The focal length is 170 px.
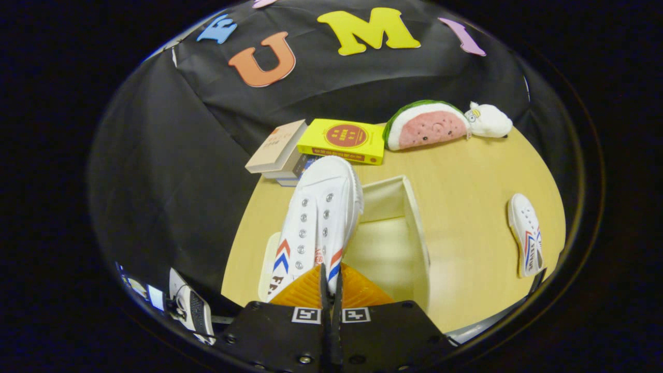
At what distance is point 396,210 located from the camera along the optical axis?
30.4cm

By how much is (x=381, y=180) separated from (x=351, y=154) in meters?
0.119

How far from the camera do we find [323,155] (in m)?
0.503

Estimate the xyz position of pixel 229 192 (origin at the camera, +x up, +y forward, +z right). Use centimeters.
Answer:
(-2.1, 78.8, -58.9)

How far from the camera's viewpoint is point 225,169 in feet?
2.492

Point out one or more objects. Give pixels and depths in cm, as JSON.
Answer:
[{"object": "bench", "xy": [466, 176], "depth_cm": 34.9}, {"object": "storage box", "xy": [399, 244], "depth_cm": 30.1}]

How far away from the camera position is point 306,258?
14.0cm

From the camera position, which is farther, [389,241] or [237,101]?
[237,101]

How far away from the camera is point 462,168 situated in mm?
370

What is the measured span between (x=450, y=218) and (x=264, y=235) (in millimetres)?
486

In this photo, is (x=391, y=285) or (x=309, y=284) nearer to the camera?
(x=309, y=284)

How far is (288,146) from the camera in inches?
20.39

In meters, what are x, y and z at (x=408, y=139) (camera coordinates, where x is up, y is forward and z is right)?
(0.172, 0.442, 0.213)

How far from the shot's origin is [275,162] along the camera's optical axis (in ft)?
1.530

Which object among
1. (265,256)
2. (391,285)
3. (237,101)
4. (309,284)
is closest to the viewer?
(309,284)

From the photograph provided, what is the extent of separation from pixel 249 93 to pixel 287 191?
60.8 cm

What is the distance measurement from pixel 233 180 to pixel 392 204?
0.858 meters

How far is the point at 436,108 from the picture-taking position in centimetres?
36.8
